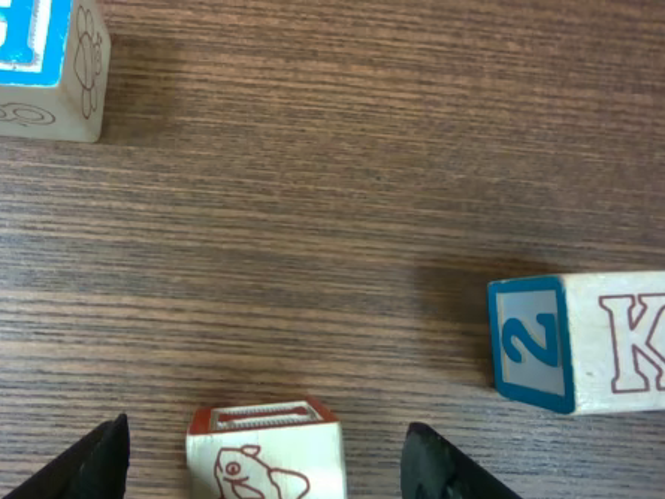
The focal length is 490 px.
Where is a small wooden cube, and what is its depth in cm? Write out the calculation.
Position in the image: (601, 351)
Edges: (595, 274), (603, 411)
Apparent size = √((603 − 595)² + (411 − 274)²) = 137 px
Actual size ≈ 2.8 cm
Depth = focal length × actual size / apparent size = 490 × 2.8 / 137 = 10.0 cm
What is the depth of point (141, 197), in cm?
12.4
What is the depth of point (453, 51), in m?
0.136
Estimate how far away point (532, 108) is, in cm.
13.6
